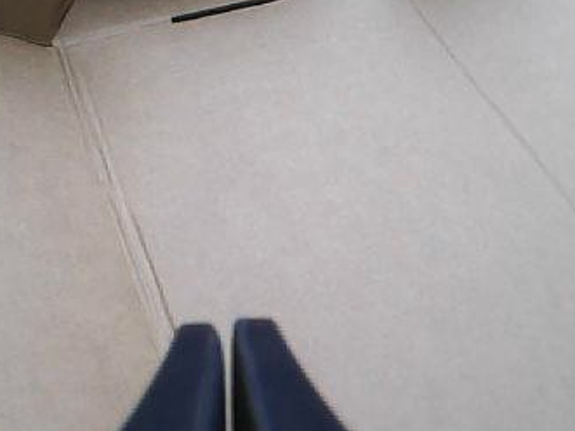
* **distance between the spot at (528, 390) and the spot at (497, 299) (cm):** 3.6
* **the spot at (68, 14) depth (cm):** 41.3
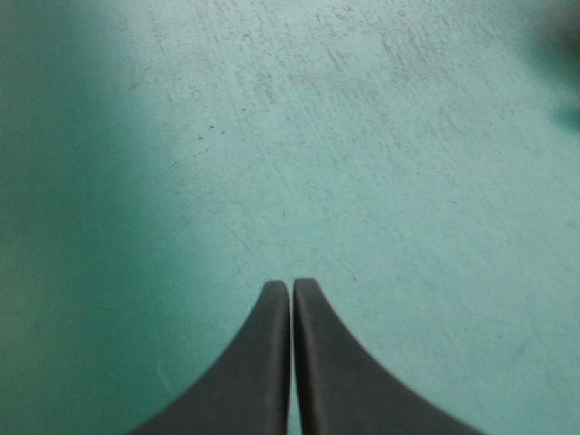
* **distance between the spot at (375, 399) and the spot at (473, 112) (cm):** 32.5
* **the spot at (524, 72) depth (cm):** 37.7
